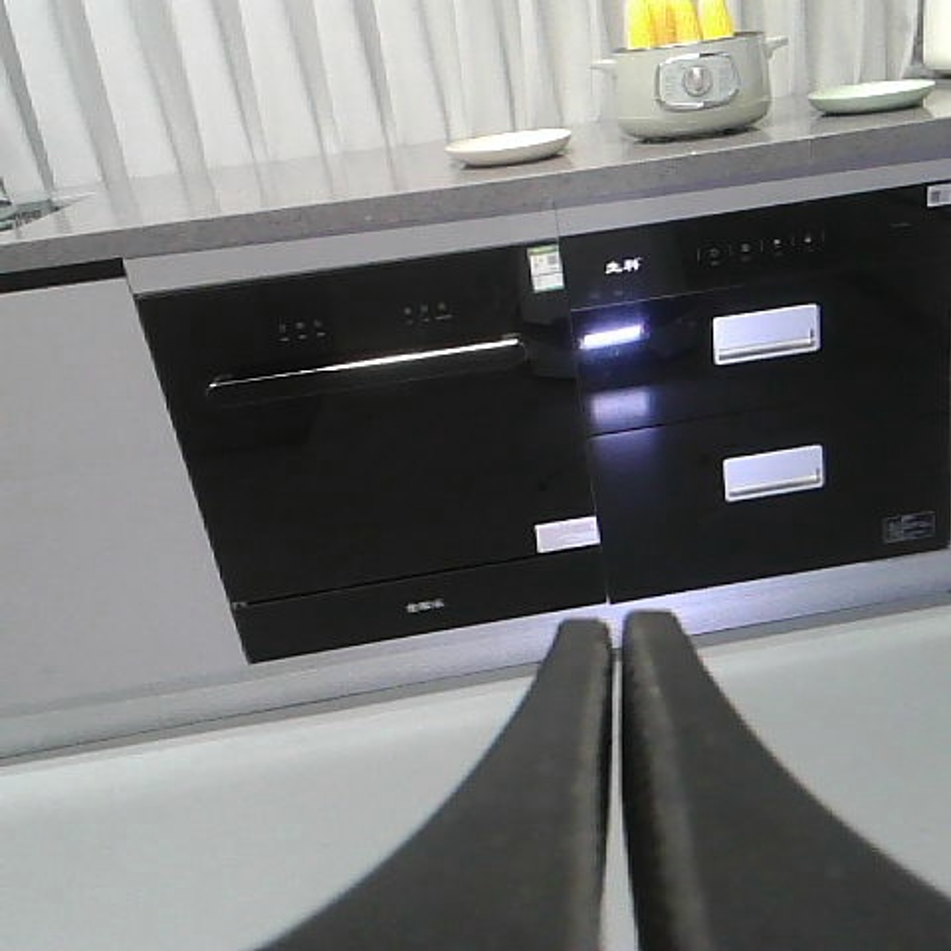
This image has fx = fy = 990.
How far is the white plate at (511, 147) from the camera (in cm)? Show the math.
Physical size ~ 16.9 cm
Edges: (453, 156), (567, 140)
Size in pixels = sqrt((567 - 453)**2 + (156 - 140)**2) = 115 px
Distance = focal length * physical size / size in pixels = 990 * 16.9 / 115 = 145.5 cm
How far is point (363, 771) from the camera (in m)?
1.495
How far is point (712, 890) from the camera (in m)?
0.066
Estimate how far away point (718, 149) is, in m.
1.370
